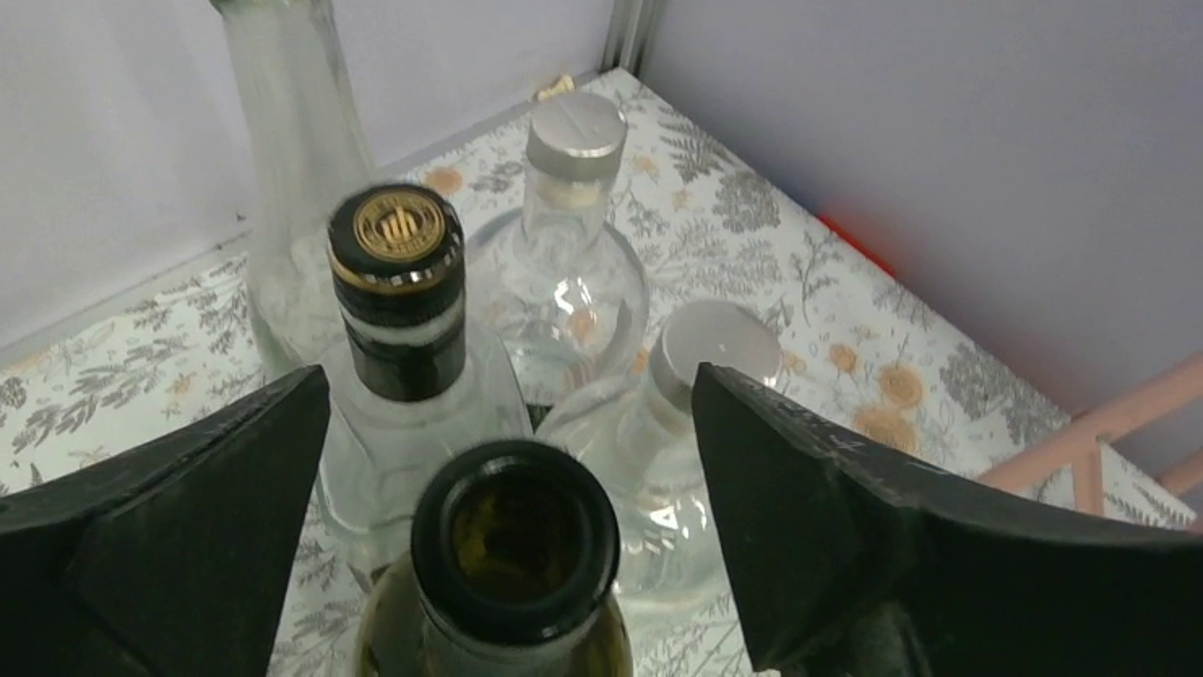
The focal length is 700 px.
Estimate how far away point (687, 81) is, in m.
0.613
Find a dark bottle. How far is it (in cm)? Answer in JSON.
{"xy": [492, 604], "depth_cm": 9.3}
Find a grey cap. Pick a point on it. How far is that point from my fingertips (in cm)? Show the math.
Where the fingertips would meet: pixel (507, 382), depth ≈ 14.9 cm
Grey cap: pixel (578, 129), depth ≈ 23.0 cm
Forward = object depth - fingertip depth = 23.0 - 14.9 = 8.1 cm
Right of the fingertips ≈ 2.2 cm
Down from the fingertips ≈ -7.3 cm
Distance = √(forward² + right² + down²) = √(8.1² + 2.2² + (-7.3)²) = 11.1 cm
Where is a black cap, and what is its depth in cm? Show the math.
Location: (392, 226)
Edges: (396, 184), (396, 325)
Span in pixels = 325 - 184 = 141 px
Real span ≈ 3.0 cm
Distance from the camera = focal length · real span / span in pixels = 700 · 3.0 / 141 = 14.9 cm
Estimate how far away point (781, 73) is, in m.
0.536
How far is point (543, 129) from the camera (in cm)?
22.9
